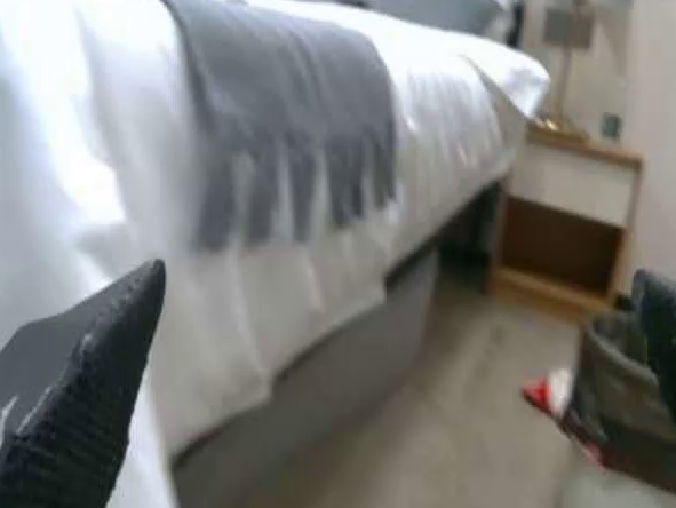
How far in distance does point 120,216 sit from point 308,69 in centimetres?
32.6

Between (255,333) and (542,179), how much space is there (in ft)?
4.732

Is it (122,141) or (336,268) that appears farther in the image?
(336,268)

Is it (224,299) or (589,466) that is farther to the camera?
(589,466)

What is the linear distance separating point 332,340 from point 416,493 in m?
0.241

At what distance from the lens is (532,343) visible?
161.7cm

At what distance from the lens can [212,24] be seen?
0.480 m

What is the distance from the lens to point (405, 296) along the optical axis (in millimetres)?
1242

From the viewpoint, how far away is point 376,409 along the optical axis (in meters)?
1.151

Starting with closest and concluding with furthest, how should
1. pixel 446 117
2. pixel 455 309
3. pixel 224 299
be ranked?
pixel 224 299, pixel 446 117, pixel 455 309

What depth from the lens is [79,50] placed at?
36.0 centimetres

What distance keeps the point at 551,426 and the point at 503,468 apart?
0.746 feet

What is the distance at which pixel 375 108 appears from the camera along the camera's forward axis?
2.533 ft

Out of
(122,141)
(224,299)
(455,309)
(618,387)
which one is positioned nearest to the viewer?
(122,141)

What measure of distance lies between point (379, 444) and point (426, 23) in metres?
1.098

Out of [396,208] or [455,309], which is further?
[455,309]

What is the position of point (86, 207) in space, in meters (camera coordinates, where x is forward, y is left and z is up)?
(0.319, 0.144, 0.020)

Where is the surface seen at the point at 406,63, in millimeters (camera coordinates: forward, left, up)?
(941, -112, 236)

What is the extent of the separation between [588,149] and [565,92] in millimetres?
355

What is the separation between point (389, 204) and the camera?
0.836 meters

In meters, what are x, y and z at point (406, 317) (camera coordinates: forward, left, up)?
(1.261, -0.151, -0.107)

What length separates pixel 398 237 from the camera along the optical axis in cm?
94.2

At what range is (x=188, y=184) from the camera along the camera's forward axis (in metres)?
0.439
